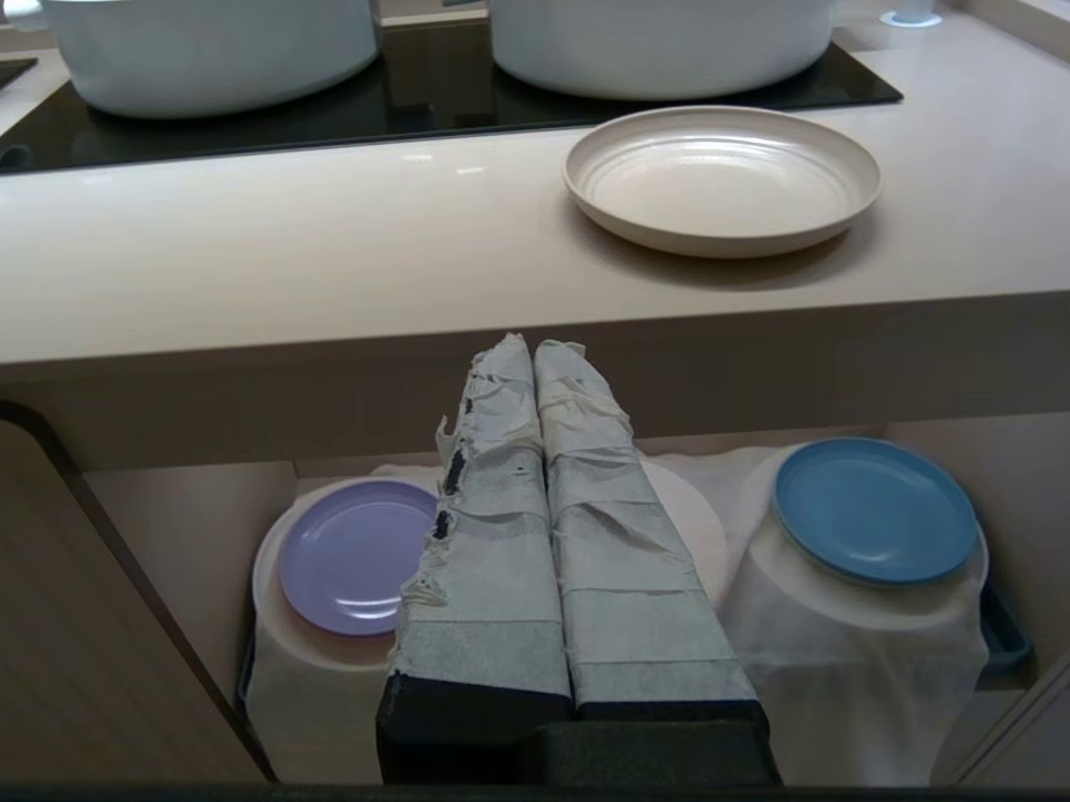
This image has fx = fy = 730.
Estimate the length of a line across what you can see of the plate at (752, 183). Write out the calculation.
True span ≈ 19.7 cm
Edges: (564, 175), (879, 189)
Span in pixels = √((879 − 564)² + (189 − 175)²) = 315 px
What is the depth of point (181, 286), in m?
0.47
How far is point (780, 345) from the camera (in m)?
0.41
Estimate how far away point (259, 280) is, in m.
0.46
